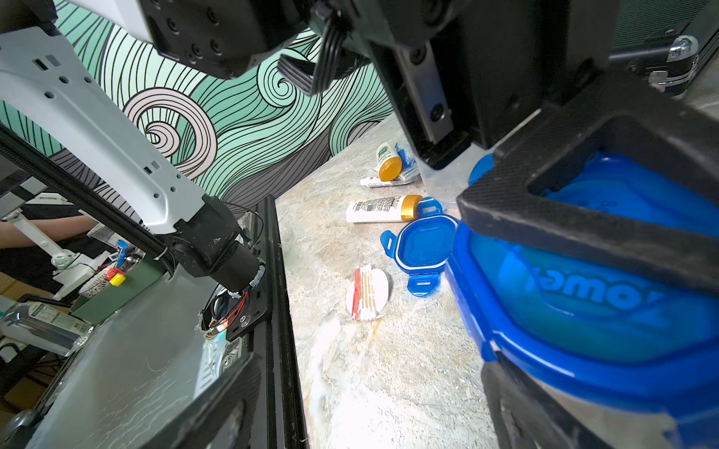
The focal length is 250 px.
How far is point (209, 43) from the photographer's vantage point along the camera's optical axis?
0.448ft

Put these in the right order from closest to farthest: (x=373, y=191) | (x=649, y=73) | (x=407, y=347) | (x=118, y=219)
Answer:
(x=407, y=347) → (x=649, y=73) → (x=373, y=191) → (x=118, y=219)

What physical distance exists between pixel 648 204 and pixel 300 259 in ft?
1.301

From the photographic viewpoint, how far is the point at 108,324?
607mm

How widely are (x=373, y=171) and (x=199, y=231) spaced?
31.0 centimetres

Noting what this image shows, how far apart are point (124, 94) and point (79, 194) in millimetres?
212

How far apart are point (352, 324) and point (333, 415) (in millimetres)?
80

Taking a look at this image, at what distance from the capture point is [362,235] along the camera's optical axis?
386 millimetres

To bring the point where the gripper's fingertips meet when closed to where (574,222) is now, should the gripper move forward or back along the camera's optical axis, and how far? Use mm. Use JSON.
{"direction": "back", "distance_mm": 27}

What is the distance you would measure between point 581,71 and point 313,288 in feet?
1.099

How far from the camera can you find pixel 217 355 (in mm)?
345

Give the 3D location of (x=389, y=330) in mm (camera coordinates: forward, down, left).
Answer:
(258, 103, -24)

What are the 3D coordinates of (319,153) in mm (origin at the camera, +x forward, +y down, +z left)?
(700, -176, 128)

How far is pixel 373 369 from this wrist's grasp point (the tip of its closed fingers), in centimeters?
16.3

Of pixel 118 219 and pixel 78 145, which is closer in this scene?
pixel 78 145

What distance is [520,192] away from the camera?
0.080 meters

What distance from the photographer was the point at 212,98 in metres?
0.564

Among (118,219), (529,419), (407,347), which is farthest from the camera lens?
(118,219)

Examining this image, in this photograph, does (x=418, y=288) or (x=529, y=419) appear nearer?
(x=529, y=419)

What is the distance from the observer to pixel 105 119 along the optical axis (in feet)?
0.842

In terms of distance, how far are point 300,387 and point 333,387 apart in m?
0.048

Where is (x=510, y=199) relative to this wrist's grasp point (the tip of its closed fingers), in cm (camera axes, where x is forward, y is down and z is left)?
(-1.5, -5.7, -4.5)

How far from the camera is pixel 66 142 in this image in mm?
251

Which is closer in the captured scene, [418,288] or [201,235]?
[418,288]

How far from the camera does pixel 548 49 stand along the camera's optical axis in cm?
8.2

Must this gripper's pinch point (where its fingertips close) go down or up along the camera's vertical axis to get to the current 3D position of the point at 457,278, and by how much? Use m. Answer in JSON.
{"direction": "up", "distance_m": 0.028}

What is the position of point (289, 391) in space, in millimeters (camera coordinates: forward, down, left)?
(269, 169, 82)
